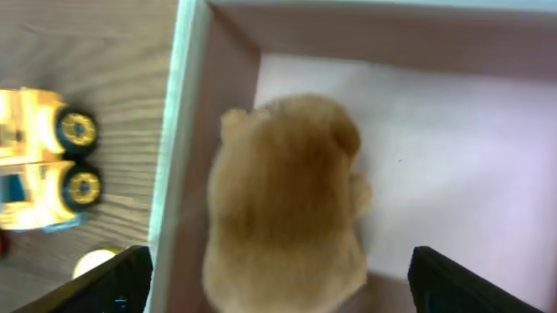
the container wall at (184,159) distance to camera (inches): 4.6
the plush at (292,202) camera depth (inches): 4.8
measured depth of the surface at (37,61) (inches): 9.5
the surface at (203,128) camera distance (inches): 5.0
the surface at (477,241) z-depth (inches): 6.8
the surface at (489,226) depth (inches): 6.8
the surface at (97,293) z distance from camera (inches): 2.8
